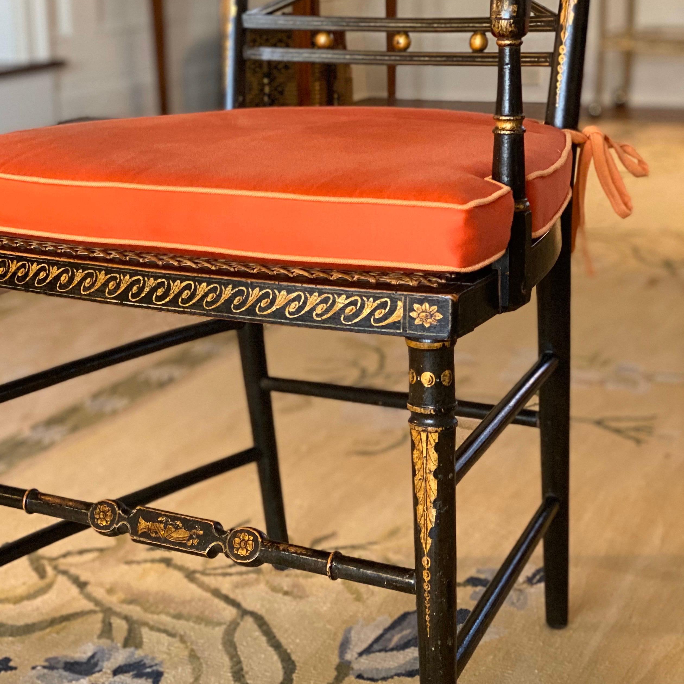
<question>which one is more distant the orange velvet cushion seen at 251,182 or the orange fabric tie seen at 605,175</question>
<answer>orange fabric tie</answer>
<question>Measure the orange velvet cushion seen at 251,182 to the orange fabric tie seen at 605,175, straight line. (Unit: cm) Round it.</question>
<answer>41</answer>
